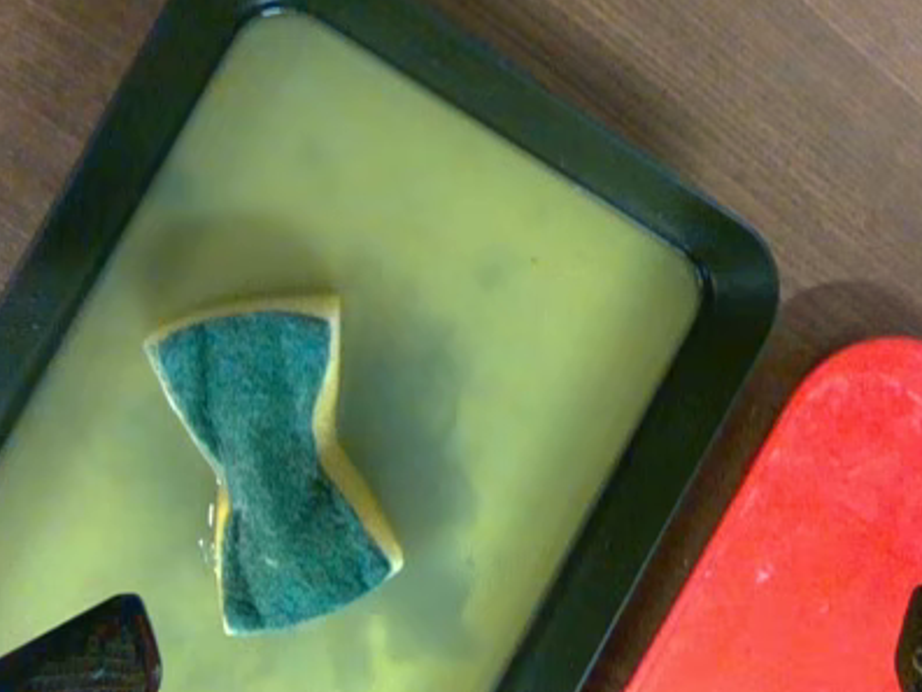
| distance, fingertips to the sponge at column 243, row 359 | 142 mm |
